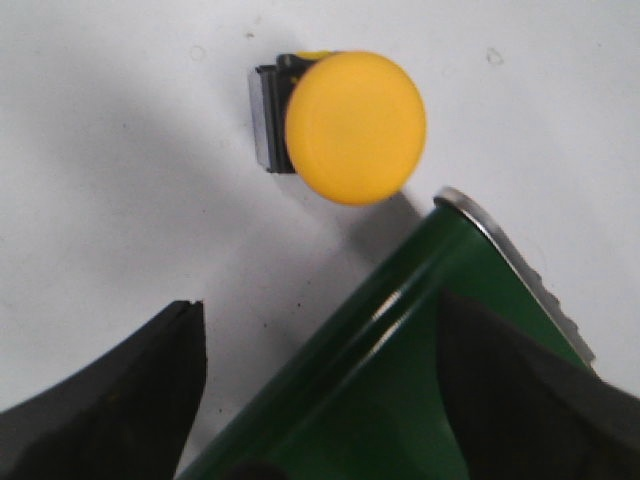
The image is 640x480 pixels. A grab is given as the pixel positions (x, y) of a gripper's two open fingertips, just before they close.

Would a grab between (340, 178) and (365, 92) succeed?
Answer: No

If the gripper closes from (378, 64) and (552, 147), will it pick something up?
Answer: No

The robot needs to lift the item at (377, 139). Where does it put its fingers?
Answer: [[313, 224], [340, 19]]

